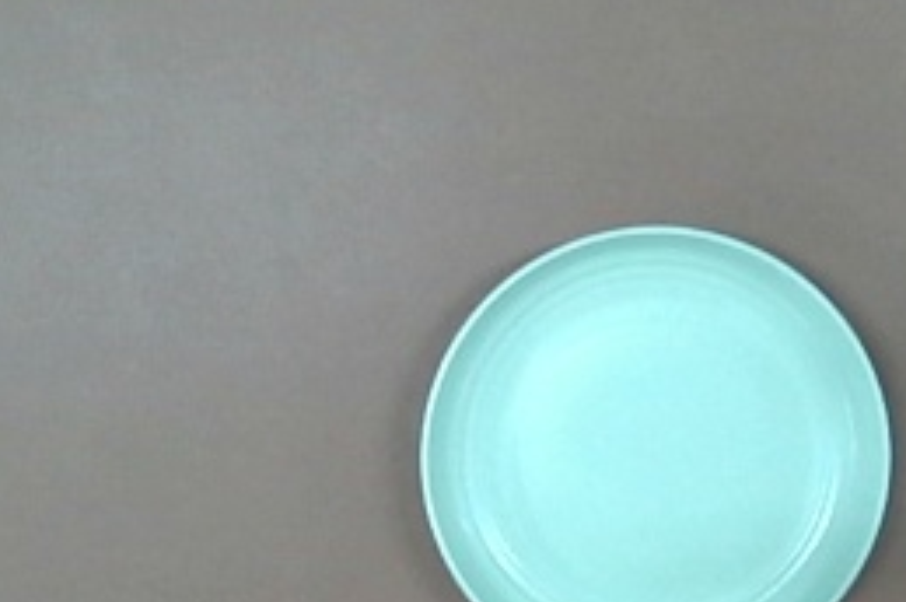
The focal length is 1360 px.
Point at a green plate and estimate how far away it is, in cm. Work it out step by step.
Position in the image: (659, 407)
Edge pixels: (425, 458), (890, 458)
Span in pixels = 890 - 425 = 465 px
Physical span ≈ 19.9 cm
Distance from the camera = focal length · physical span / span in pixels = 1360 · 19.9 / 465 = 58.2 cm
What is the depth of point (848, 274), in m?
0.590
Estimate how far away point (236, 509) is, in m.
0.611
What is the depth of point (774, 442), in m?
0.596
